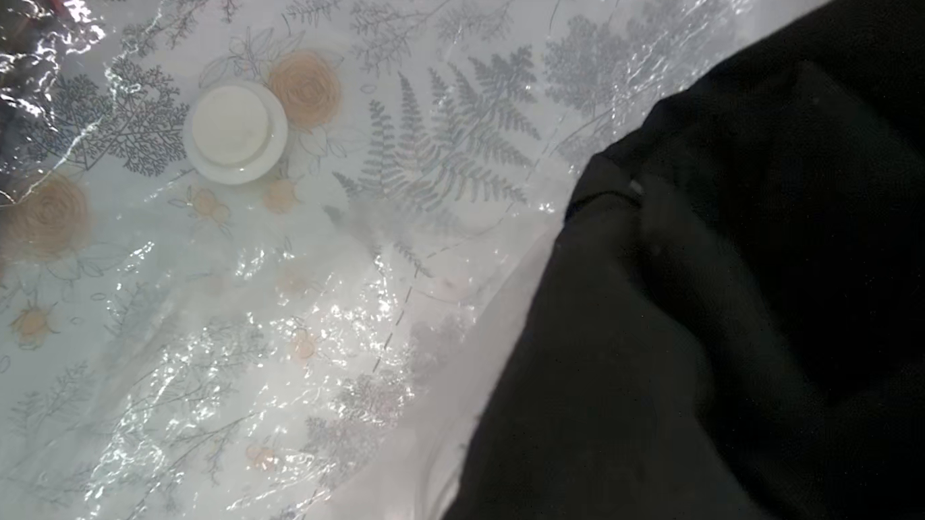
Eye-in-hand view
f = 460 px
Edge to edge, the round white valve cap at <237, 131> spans 5.6cm.
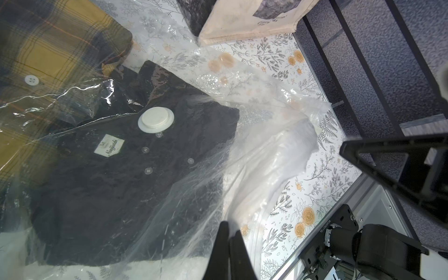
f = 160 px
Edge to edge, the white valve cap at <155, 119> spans 5.9cm.
